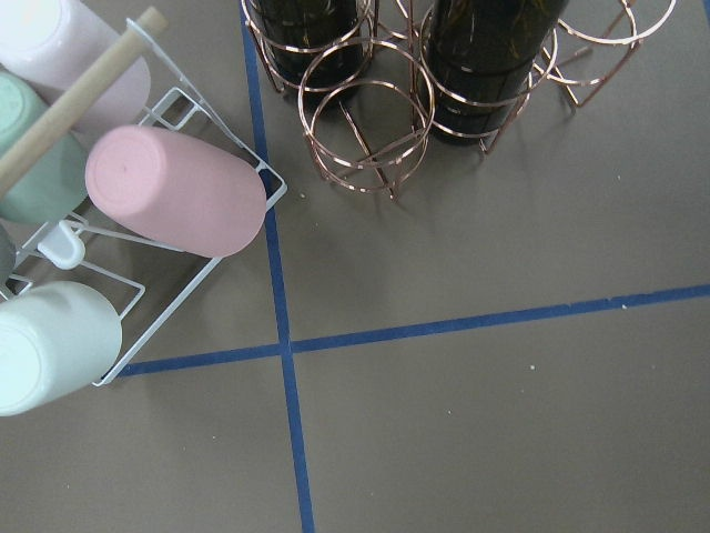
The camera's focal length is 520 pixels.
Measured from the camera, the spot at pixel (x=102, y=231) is 32.2 centimetres away.
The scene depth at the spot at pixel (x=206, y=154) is 31.6 centimetres.
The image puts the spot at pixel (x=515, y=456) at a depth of 40.9 centimetres.
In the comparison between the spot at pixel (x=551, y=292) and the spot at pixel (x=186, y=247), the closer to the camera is the spot at pixel (x=186, y=247).
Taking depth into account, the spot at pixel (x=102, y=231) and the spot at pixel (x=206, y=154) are 8.2 centimetres apart.
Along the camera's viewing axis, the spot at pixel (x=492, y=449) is 41.1 centimetres out.
